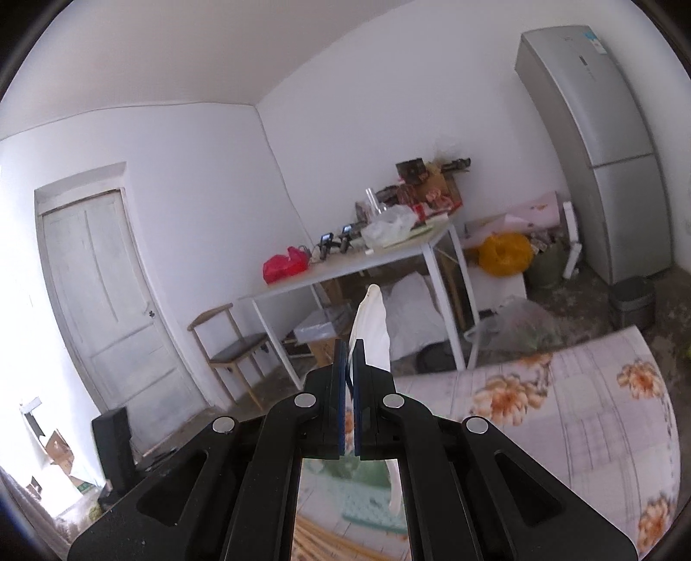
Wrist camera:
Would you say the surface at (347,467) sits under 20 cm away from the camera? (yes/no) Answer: No.
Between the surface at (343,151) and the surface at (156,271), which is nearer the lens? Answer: The surface at (156,271).
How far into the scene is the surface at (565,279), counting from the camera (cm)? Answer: 143 cm.
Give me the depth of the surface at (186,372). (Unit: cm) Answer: 169 cm.
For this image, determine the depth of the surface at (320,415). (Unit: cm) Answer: 7 cm.
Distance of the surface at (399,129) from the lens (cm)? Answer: 184 cm.
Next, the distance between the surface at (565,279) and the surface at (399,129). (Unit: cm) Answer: 170 cm.
